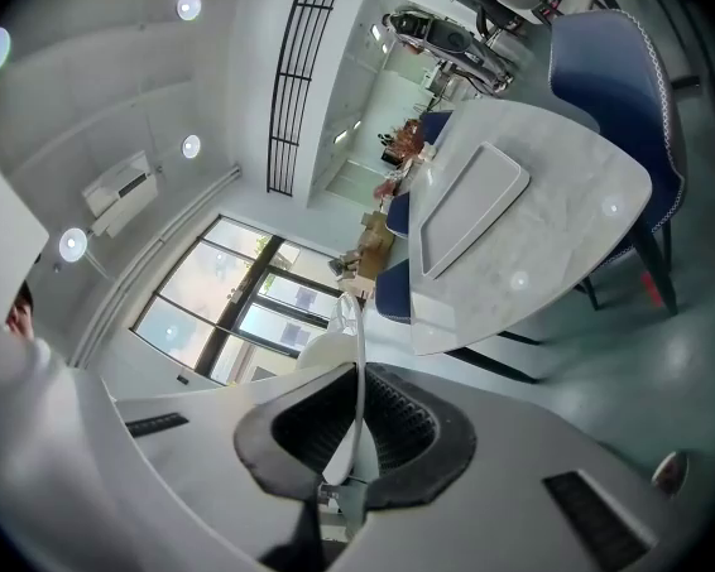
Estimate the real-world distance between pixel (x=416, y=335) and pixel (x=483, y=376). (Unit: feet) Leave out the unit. 2.8
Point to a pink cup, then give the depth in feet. Pink cup not visible
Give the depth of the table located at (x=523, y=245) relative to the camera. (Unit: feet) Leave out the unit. 0.9
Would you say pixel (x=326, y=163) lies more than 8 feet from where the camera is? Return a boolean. True
